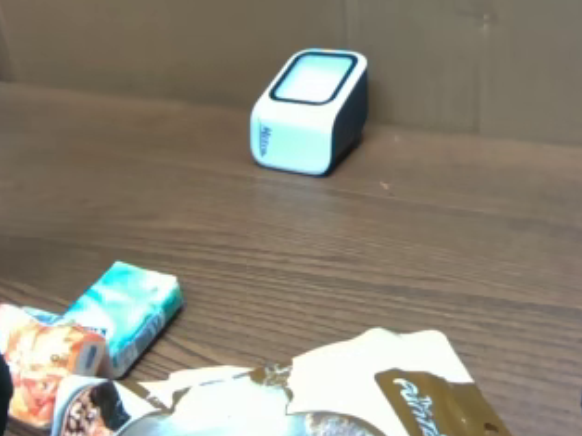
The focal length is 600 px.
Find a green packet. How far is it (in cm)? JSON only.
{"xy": [130, 303], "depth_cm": 37.7}
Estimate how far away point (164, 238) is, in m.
0.50
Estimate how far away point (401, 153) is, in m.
0.61
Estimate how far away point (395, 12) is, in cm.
63.0
